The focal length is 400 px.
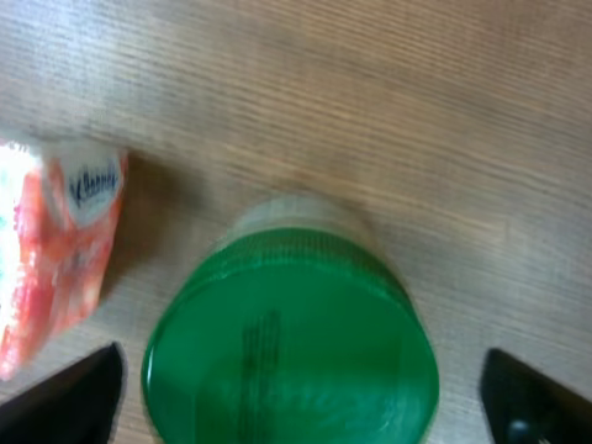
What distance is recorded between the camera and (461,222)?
161 mm

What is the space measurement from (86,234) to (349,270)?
0.102m

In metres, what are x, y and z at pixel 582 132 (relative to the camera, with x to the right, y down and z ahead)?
(0.111, -0.035, 0.151)

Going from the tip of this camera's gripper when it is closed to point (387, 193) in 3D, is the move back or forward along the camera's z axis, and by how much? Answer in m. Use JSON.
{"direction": "forward", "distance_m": 0.065}

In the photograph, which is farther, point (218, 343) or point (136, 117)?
point (136, 117)

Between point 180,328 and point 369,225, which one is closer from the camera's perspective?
point 180,328

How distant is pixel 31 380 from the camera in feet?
0.610

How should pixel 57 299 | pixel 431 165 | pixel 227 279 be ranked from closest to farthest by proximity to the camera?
pixel 227 279
pixel 57 299
pixel 431 165

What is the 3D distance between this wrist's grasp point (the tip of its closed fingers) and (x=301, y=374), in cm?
1.0

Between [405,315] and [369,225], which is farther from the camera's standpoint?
[369,225]

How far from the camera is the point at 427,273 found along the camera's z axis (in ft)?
0.546

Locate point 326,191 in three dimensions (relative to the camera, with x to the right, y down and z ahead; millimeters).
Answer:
(12, -12, 161)

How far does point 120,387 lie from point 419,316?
4.77 inches

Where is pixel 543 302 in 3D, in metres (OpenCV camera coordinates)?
(0.105, 0.034, 0.167)

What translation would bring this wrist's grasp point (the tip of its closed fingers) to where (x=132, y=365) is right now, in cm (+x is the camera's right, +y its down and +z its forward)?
(-7.5, 3.1, 8.7)

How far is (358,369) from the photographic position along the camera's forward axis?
8.4 cm

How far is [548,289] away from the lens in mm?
166

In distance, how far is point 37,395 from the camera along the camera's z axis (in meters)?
0.068

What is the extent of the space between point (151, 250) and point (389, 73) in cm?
12.0

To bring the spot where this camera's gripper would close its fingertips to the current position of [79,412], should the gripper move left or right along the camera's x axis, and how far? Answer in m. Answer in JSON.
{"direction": "left", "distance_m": 0.043}

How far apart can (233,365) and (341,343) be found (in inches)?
0.91

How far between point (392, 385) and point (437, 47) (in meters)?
0.122

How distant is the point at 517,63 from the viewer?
0.147 meters

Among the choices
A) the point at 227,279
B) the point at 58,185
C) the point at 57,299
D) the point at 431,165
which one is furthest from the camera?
the point at 431,165

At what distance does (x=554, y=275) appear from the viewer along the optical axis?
0.164 m

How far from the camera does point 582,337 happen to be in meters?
0.170
